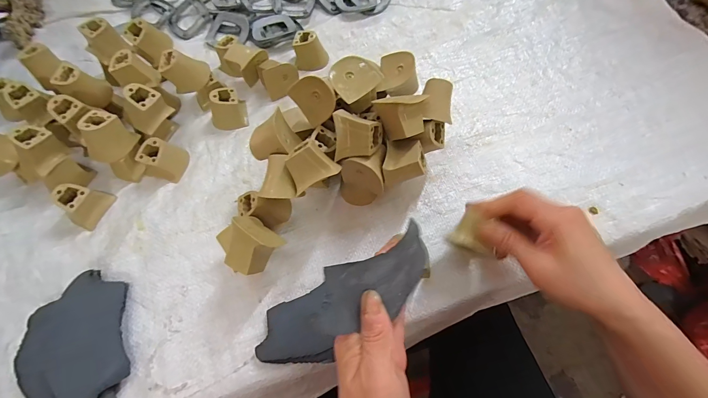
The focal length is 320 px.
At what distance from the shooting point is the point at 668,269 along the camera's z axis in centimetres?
95.3

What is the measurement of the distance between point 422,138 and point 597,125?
0.24 m

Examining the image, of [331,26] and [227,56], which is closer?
[227,56]

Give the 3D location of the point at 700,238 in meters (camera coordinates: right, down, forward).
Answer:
(0.995, 0.112, 0.917)

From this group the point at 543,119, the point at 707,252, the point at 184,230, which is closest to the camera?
the point at 184,230

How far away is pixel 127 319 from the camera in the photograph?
1.001 ft

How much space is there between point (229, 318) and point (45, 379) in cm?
14.9

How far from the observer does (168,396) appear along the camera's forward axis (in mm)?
279

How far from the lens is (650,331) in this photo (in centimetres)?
21.5

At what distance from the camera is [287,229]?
13.54 inches

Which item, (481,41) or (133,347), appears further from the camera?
(481,41)

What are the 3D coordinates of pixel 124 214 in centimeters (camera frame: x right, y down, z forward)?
(-25.8, 1.7, 35.9)

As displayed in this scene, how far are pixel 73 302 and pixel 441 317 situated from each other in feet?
1.14

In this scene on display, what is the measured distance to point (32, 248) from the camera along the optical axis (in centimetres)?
34.4

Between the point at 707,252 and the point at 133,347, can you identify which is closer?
the point at 133,347

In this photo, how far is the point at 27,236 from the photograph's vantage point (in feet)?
1.14

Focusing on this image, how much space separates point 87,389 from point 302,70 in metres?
0.40

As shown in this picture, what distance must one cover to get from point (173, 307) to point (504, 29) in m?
0.55

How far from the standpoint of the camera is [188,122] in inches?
16.31

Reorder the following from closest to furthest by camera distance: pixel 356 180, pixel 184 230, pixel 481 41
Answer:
pixel 356 180 < pixel 184 230 < pixel 481 41

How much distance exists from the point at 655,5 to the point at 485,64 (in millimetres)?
267

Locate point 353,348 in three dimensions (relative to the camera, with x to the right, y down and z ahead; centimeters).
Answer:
(0.0, 9.7, 20.7)

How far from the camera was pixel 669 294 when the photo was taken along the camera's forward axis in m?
0.98
